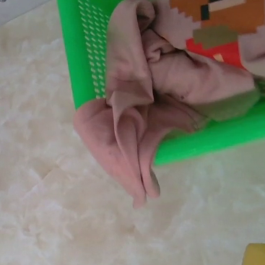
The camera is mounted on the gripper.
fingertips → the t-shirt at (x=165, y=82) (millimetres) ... 205
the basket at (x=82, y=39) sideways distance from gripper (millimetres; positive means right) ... -31
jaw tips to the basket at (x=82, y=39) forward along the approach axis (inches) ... 9.0
